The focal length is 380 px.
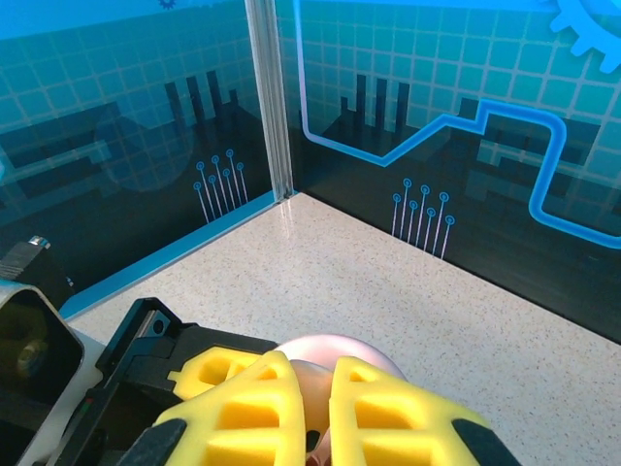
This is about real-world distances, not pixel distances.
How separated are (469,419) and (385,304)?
0.578m

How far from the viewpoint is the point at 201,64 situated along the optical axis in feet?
2.292

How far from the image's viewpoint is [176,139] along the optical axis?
28.41 inches

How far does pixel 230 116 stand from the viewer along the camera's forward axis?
2.577ft

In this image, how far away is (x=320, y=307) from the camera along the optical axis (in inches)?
24.75

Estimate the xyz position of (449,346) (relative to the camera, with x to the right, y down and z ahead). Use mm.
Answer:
(202, 160, 554)

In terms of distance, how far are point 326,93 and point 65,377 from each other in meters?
0.695

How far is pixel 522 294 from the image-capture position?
61.9 centimetres

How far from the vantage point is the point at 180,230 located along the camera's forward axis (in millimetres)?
814

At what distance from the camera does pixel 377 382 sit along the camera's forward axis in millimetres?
76

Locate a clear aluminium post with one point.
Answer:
(267,97)

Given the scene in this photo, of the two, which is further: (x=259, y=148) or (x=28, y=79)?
(x=259, y=148)

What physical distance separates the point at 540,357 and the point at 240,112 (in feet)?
2.281

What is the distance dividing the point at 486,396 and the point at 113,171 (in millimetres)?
684

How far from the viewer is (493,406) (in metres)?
0.480

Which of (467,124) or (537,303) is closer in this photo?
(467,124)

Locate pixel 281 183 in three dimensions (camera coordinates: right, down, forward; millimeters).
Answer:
(-74, -133, 937)

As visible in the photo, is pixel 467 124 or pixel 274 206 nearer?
pixel 467 124
